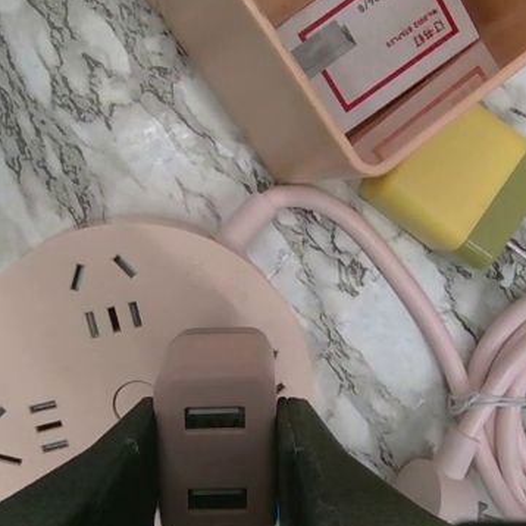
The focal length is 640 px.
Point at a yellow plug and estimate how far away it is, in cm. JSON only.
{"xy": [459, 193], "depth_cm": 19.3}
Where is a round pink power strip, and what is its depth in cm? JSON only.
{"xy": [87, 306], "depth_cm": 18.1}
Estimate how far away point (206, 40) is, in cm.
16.3
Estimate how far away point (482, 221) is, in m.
0.20
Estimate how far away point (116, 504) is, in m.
0.09
